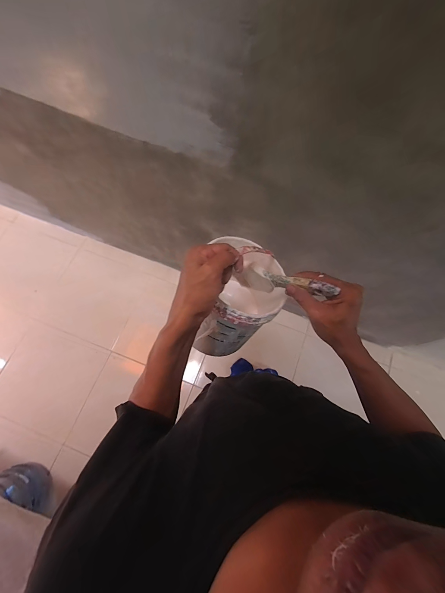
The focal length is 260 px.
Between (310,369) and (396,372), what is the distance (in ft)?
2.220

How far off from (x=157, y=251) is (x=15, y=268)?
862 mm

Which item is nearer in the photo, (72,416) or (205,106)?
(205,106)

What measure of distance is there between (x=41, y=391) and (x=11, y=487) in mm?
433

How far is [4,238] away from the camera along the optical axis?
155.4cm

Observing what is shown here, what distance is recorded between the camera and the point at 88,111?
2.241ft

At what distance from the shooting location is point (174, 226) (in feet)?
3.578

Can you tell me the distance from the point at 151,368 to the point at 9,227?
5.839 feet

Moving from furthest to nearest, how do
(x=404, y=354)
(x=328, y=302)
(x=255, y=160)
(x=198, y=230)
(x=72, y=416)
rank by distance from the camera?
(x=404, y=354)
(x=72, y=416)
(x=198, y=230)
(x=255, y=160)
(x=328, y=302)

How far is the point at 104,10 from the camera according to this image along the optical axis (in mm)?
461

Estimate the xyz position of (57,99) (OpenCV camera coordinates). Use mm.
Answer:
(-441, -527, 684)

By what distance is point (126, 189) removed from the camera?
0.945m

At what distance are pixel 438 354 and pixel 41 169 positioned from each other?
7.046ft

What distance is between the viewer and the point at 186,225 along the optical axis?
1.052 meters

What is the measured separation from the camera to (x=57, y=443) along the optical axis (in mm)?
1273

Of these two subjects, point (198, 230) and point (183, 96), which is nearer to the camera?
point (183, 96)

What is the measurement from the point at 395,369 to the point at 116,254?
1808mm

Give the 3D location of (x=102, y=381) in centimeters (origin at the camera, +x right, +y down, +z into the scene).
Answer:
(-63.2, 45.0, 135.4)

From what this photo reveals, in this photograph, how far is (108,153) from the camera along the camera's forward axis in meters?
0.804

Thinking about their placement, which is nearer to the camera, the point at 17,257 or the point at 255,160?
the point at 255,160

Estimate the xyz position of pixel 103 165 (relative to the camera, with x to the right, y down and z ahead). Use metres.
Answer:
(-0.406, -0.448, 0.875)

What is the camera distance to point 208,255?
0.336 metres

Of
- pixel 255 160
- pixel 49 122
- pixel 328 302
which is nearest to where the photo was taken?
pixel 328 302
